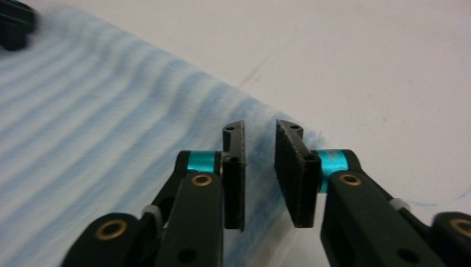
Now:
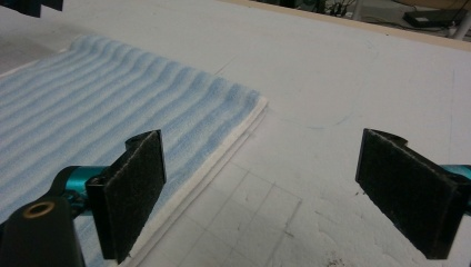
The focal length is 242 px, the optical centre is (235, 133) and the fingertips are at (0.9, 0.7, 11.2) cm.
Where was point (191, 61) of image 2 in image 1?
[203, 59]
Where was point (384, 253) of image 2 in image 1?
out of view
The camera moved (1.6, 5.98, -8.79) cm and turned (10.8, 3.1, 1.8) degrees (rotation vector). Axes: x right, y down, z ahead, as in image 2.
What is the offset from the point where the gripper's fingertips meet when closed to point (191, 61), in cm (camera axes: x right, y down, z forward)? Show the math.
In image 1: (203, 59)
Lens distortion: small
Without the rotation = (203, 59) rotated by (-10.8, -3.1, -1.8) degrees = (189, 107)
Parallax in y = 107 - 61 = 46 px
Pixels from centre = 107 - 133 = -26 px
Depth = (focal length * move down - pixels from centre * move ahead) / parallax = (242 * 5.98 - (-26) * (-8.79)) / 46 = (1447.16 - 228.54) / 46 = 1218.62 / 46 = 26.5 cm
Right of the camera = (x - centre x) * depth / focal length = (191 - 235) * 26.5 / 242 = -4.8 cm
Down from the camera = (y - centre y) * depth / focal length = (61 - 133) * 26.5 / 242 = -7.9 cm
Offset = (right, down, depth) - fingertips = (-4.8, -7.9, 26.5) - (0.9, 0.7, 11.2) = (-5.7, -8.6, 15.3) cm
Between the fingers? no
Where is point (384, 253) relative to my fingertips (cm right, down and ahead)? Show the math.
In image 1: out of view, so can't triangulate
Estimated depth ≈ 12.8 cm
Right of the camera = (x - centre x) * depth / focal length = (384 - 235) * 12.8 / 242 = 7.9 cm
Down from the camera = (y - centre y) * depth / focal length = (253 - 133) * 12.8 / 242 = 6.3 cm
Offset = (right, down, depth) - fingertips = (7.9, 6.3, 12.8) - (0.9, 0.7, 11.2) = (7.0, 5.6, 1.6) cm
Between the fingers? no
